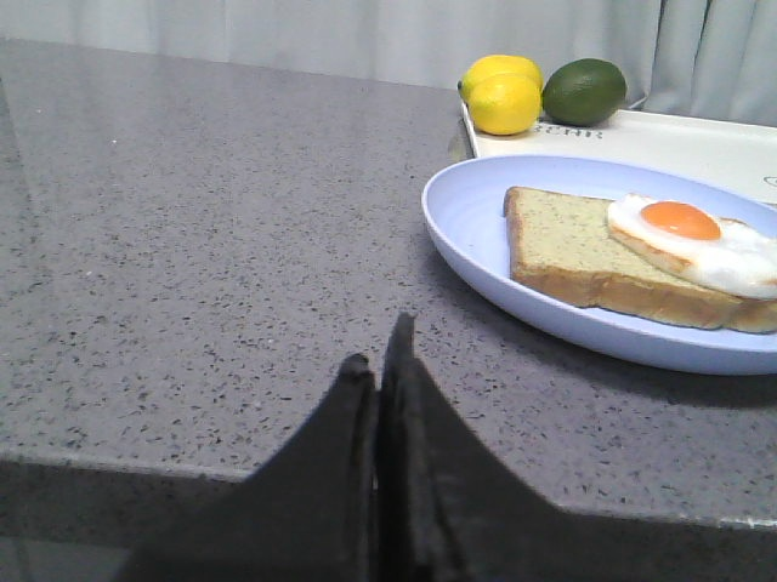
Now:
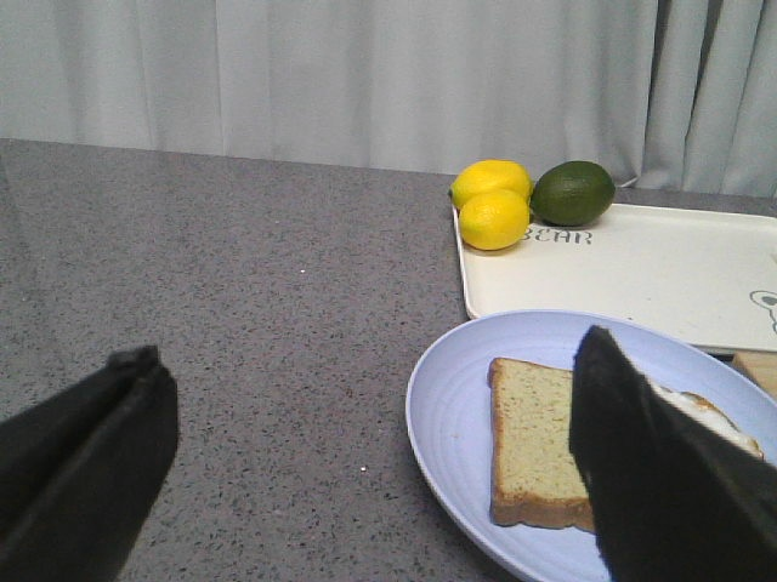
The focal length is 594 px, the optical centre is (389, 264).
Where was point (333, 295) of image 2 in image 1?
[340, 155]
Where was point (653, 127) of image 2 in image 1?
[664, 43]
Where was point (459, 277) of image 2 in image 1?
[469, 150]
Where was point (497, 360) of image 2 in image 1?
[513, 188]
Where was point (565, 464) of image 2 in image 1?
[588, 251]
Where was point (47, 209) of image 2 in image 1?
[44, 83]
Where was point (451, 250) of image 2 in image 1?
[460, 136]
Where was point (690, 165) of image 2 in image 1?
[699, 85]
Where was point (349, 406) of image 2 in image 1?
[359, 225]
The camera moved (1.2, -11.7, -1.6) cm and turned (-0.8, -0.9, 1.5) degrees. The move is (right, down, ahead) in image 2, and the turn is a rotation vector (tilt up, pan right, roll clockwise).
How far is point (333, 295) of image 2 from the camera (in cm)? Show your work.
Match in image 1: (340, 155)
Lens distortion: small
Corrected for the turn = (340, 155) rotated by (0.8, 0.9, -1.5) degrees = (346, 148)
Disparity in y = 148 - 295 = -147 px
Pixels from centre = 148 - 264 = -116 px
Depth = (focal length * move down - pixels from centre * move ahead) / disparity = (594 * (-11.7) - (-116) * (-1.6)) / (-147) = (-6949.8 - 185.6) / (-147) = -7135.4 / (-147) = 48.5 cm
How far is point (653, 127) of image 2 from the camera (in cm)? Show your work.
Match in image 1: (664, 43)
Lens distortion: small
Corrected for the turn = (664, 43) rotated by (0.8, 0.9, -1.5) degrees = (671, 24)
Disparity in y = 24 - 127 = -103 px
Pixels from centre = 24 - 264 = -240 px
Depth = (focal length * move down - pixels from centre * move ahead) / disparity = (594 * (-11.7) - (-240) * (-1.6)) / (-103) = (-6949.8 - 384) / (-103) = -7333.8 / (-103) = 71.2 cm
